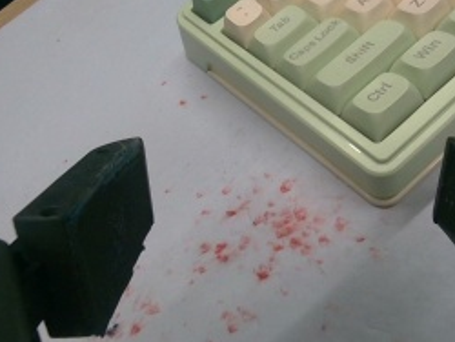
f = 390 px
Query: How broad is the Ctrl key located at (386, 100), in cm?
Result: ~2.3cm
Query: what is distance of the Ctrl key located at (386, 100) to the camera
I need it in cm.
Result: ~12.8cm
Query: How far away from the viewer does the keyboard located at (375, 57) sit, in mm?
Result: ~138mm
